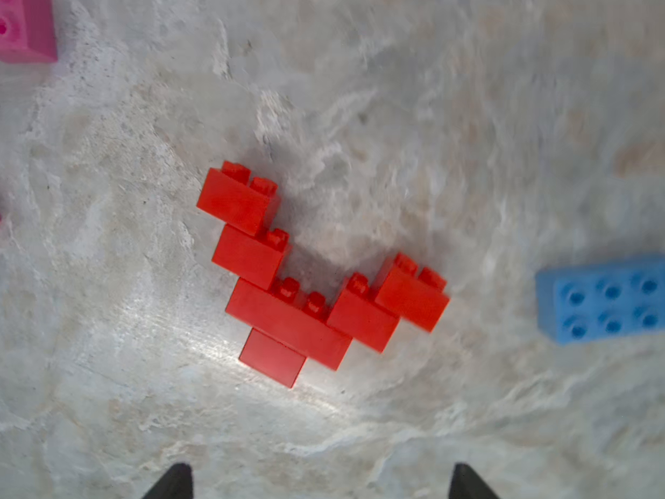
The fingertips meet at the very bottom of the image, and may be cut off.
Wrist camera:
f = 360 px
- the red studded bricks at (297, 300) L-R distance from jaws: 0.7in to the left
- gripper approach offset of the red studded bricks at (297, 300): 4.1in
